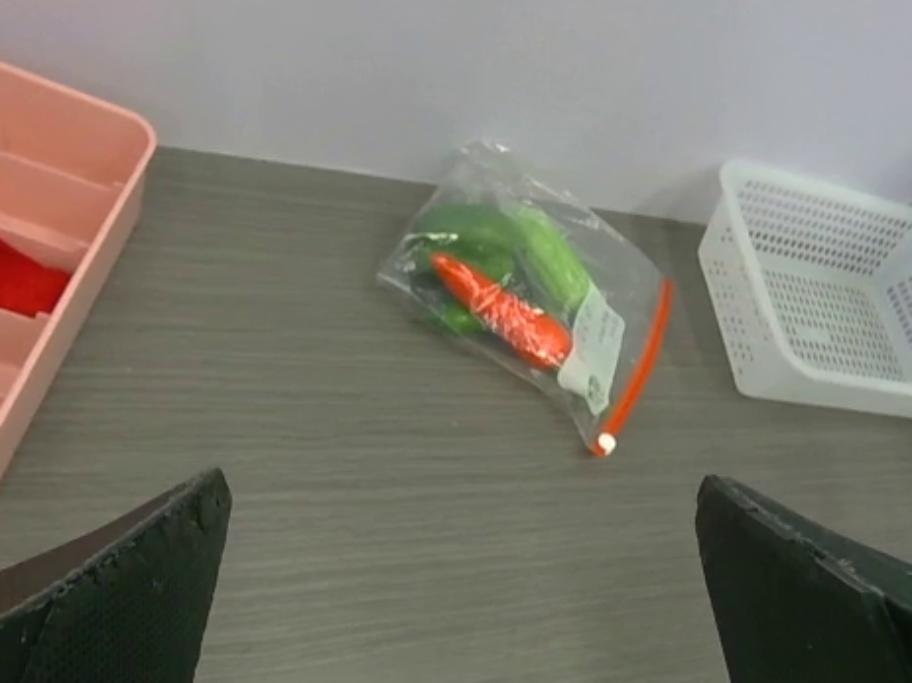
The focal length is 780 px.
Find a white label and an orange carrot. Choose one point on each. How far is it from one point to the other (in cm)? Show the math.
White label: pixel (586, 376), depth ≈ 64.3 cm
Orange carrot: pixel (536, 337), depth ≈ 64.7 cm
Difference across the image ≈ 5.2 cm
Depth difference = 64.7 - 64.3 = 0.4 cm
Straight-line distance = √(difference across the image² + depth difference²) = √(5.2² + 0.4²) = 5.2 cm
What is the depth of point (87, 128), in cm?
55.7
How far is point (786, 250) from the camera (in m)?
0.91
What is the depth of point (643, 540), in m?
0.64
